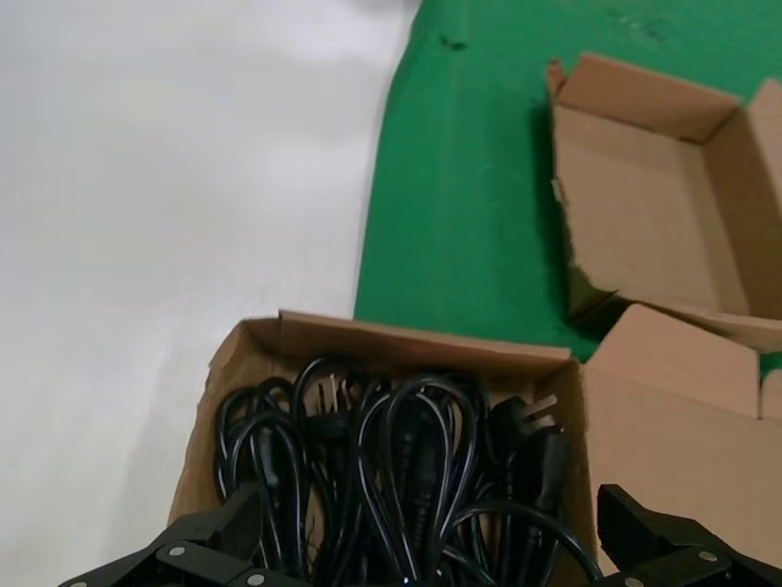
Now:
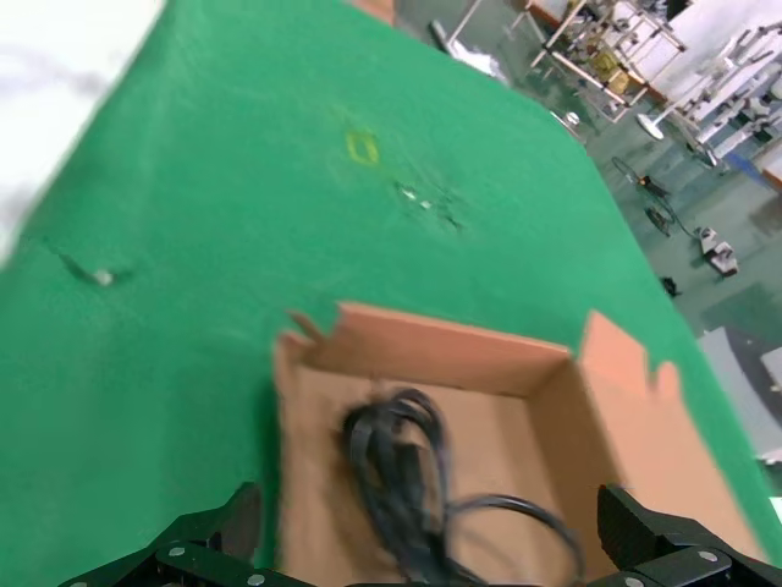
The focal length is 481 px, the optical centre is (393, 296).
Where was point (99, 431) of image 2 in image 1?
[460, 114]
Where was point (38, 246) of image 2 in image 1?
[427, 33]
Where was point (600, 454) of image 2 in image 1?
[755, 159]
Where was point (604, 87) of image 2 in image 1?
out of view
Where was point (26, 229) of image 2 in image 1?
[417, 29]
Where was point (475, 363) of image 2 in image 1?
[664, 106]
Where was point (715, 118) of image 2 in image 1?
out of view
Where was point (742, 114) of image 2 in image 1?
out of view
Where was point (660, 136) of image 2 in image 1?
out of view
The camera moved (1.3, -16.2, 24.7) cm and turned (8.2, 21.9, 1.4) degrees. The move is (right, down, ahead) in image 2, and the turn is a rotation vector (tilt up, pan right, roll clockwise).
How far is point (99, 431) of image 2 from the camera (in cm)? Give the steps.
In image 1: (460, 114)
Lens distortion: small
Without the rotation = (460, 114) rotated by (-8.2, -21.9, -1.4) degrees = (271, 188)
Disparity in y = 188 − 431 = -243 px
Pixels from centre = 188 − 296 = -108 px
Depth = (focal length × move down − pixels from centre × move ahead) ÷ disparity = (481 × (-16.2) − (-108) × 24.7) ÷ (-243) = (-7792.2 − (-2667.6)) ÷ (-243) = -5124.6 ÷ (-243) = 21.1 cm
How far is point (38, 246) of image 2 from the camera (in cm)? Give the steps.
In image 1: (427, 33)
Lens distortion: small
Without the rotation = (427, 33) rotated by (-8.2, -21.9, -1.4) degrees = (236, 108)
Disparity in x = 236 − 38 = 198 px
Pixels from centre = 236 − 393 = -157 px
Depth = (focal length × move right − pixels from centre × move ahead) ÷ disparity = (481 × 1.3 − (-157) × 24.7) ÷ 198 = (625.3 − (-3877.9)) ÷ 198 = 4503.2 ÷ 198 = 22.7 cm
